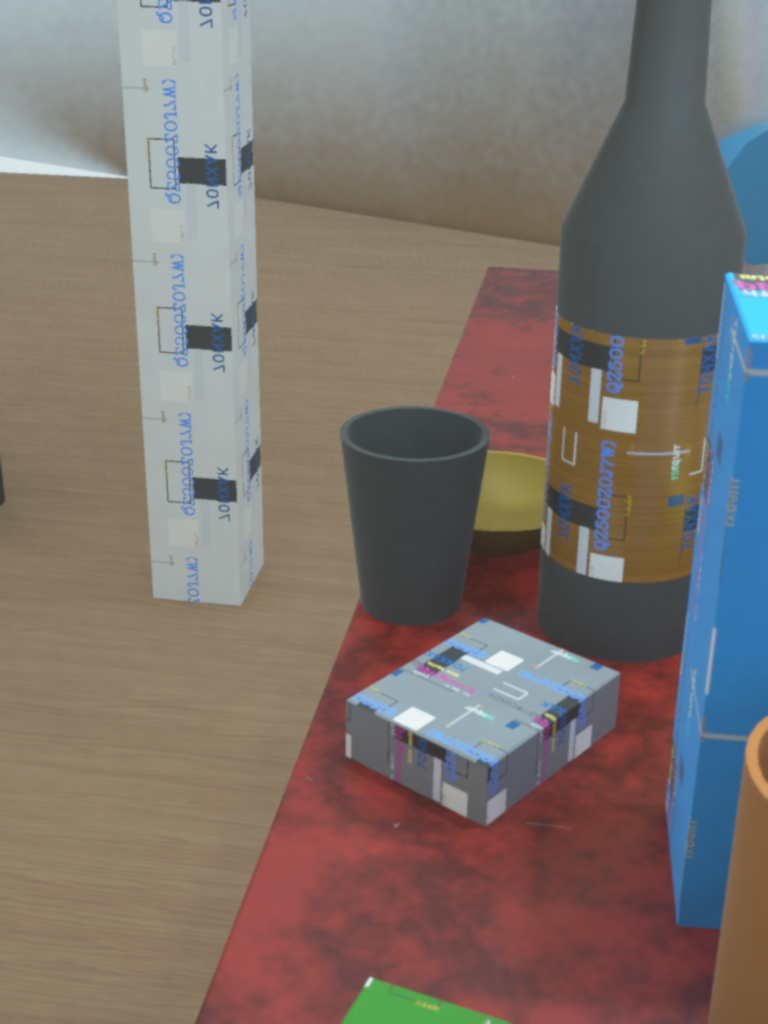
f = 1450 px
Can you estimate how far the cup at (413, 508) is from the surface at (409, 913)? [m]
0.202m.

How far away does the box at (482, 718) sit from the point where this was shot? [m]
0.553m.

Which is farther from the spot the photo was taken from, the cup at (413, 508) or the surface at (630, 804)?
The cup at (413, 508).

